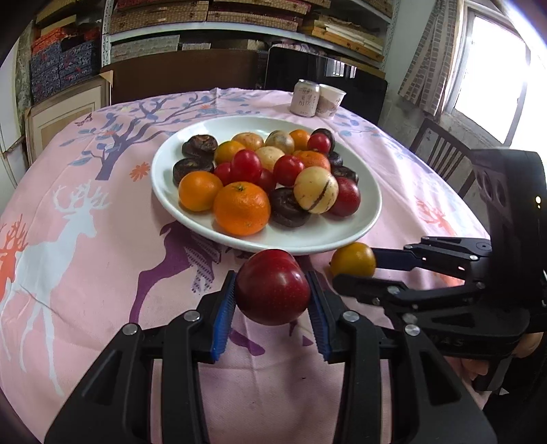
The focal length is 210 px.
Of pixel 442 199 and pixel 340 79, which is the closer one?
pixel 442 199

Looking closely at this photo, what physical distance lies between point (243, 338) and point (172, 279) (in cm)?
6.9

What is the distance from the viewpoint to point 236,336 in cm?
12.4

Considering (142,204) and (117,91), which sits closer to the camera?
(142,204)

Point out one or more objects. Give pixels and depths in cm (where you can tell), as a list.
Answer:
- curtain (427, 61)
- window (492, 75)
- can (305, 97): 43.2 cm
- pink cloth (102, 239): 14.9 cm
- paper cup (330, 100): 44.5 cm

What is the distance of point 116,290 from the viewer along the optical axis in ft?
0.406

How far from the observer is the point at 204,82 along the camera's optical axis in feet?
3.014

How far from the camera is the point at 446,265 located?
0.122m

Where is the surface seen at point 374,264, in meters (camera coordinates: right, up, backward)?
(0.083, -0.032, -0.152)

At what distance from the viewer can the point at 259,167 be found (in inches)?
7.01

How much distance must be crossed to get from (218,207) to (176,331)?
10.2 centimetres

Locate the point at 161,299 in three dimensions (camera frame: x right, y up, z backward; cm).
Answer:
(-7.9, -5.4, -13.1)

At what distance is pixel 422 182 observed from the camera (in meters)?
0.338

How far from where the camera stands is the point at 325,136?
9.77 inches

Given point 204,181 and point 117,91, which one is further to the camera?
point 117,91

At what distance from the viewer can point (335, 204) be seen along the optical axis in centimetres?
19.3

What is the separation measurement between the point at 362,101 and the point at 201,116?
4.418ft

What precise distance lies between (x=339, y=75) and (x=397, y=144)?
3.202 ft
